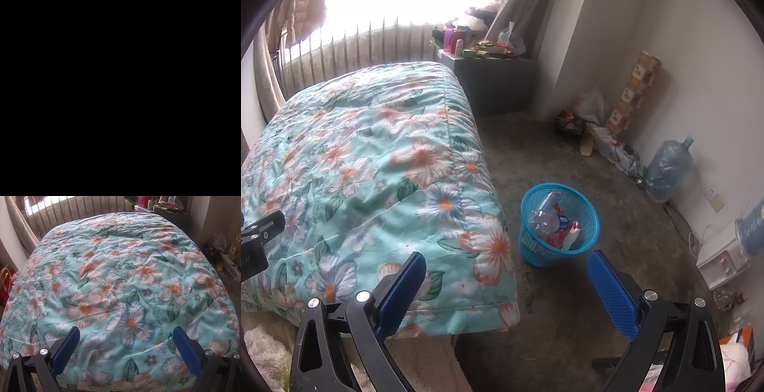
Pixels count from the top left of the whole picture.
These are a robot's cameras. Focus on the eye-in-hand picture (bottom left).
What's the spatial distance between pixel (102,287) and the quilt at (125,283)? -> Approximately 4.1 centimeters.
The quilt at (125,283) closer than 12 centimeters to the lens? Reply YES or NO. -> NO
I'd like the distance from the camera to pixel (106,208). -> 169.8 centimeters, roughly.
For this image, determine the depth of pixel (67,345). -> That's 8.3 centimeters.
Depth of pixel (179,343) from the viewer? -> Its depth is about 9.3 centimeters.
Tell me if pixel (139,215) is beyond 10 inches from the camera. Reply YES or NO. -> YES
